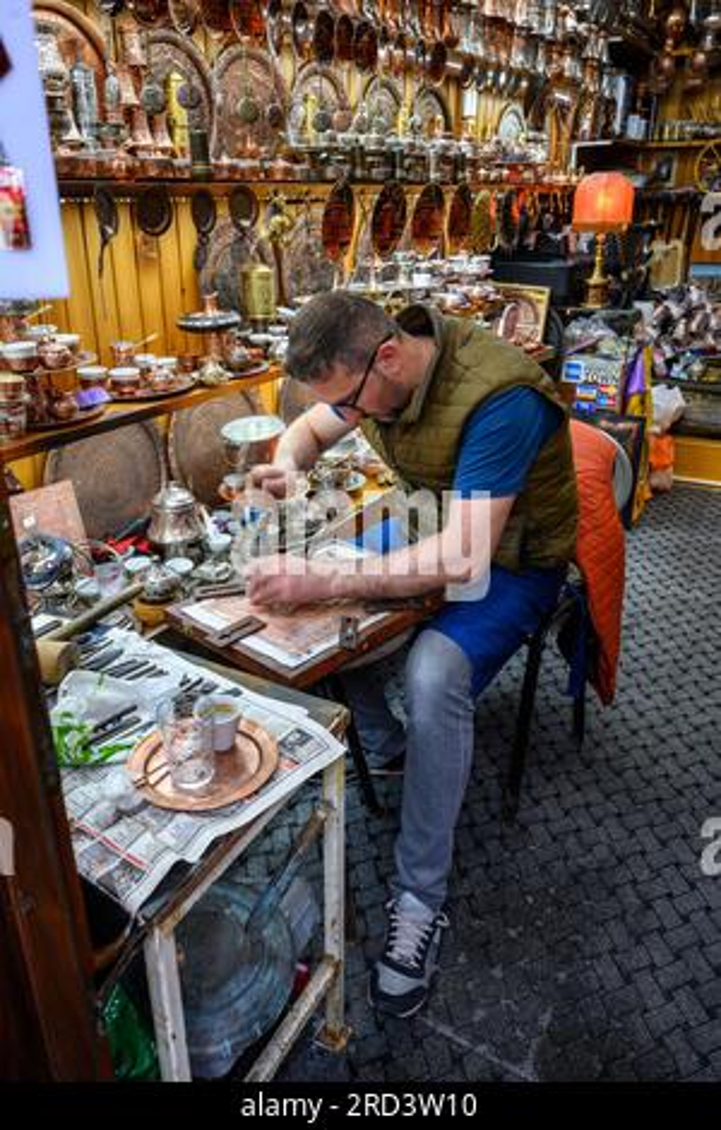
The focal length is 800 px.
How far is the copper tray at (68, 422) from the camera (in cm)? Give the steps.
Edges: (26, 430), (106, 411)
Actual size across the view ≈ 18.2 cm
Apparent size = √((106 − 26)² + (430 − 411)²) = 82 px
Distance = focal length × actual size / apparent size = 800 × 18.2 / 82 = 177.6 cm
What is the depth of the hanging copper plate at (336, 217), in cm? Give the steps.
Edges: (343, 180), (333, 263)
Actual size across the view ≈ 31.8 cm
Apparent size = √((343 − 333)² + (263 − 180)²) = 84 px
Distance = focal length × actual size / apparent size = 800 × 31.8 / 84 = 302.9 cm
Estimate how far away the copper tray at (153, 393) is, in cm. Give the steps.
Edges: (111, 399), (196, 386)
Actual size across the view ≈ 21.2 cm
Apparent size = √((196 − 111)² + (399 − 386)²) = 86 px
Distance = focal length × actual size / apparent size = 800 × 21.2 / 86 = 197.2 cm
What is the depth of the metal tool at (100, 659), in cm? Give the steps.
Edges: (85, 669), (122, 649)
Actual size across the view ≈ 8.4 cm
Apparent size = √((122 − 85)² + (669 − 649)²) = 42 px
Distance = focal length × actual size / apparent size = 800 × 8.4 / 42 = 160.0 cm
